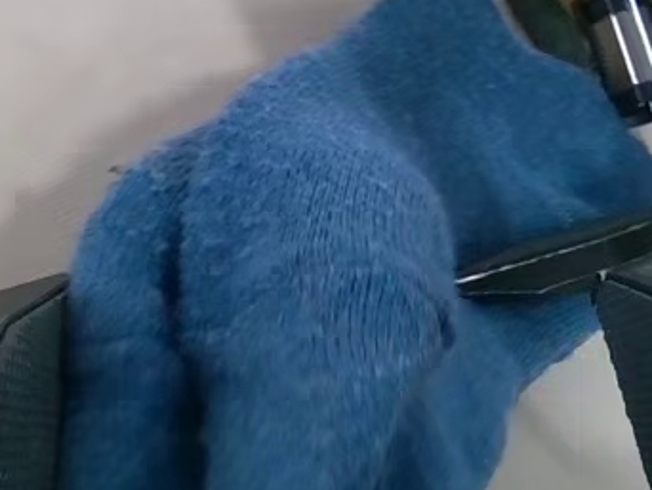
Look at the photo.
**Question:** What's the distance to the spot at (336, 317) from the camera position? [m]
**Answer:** I'd estimate 0.084 metres.

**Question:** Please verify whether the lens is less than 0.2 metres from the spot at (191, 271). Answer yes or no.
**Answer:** Yes.

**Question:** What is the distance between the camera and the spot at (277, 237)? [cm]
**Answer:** Estimated at 8.9 centimetres.

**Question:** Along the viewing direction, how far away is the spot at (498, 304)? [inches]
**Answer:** 6.0 inches or so.

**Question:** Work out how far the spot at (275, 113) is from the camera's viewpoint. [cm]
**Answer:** Roughly 10.3 centimetres from the viewpoint.

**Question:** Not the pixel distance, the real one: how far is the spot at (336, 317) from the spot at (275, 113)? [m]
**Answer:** roughly 0.033 metres

